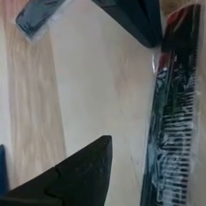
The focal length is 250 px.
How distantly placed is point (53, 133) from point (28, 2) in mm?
122

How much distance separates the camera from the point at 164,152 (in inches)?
5.16

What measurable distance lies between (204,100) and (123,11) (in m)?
0.064

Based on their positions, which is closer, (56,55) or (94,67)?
(94,67)

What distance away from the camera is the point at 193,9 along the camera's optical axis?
0.467 ft

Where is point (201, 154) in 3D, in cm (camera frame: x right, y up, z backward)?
(5.0, -2.6, -12.3)

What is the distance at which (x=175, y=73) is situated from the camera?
138 mm

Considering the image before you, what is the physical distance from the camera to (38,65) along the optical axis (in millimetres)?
203

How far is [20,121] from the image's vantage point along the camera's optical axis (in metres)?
0.197

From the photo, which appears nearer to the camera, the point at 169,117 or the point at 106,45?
the point at 169,117

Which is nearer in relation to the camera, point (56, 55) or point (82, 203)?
point (82, 203)

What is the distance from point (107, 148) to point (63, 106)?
0.089 meters

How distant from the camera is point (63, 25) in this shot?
0.201 metres

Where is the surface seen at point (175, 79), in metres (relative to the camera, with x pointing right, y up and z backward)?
(0.040, 0.013, -0.137)

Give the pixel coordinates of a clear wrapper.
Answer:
(170, 128)

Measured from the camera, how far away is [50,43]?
0.202 metres

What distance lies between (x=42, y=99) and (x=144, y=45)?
0.086 meters

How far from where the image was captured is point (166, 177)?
0.127 m
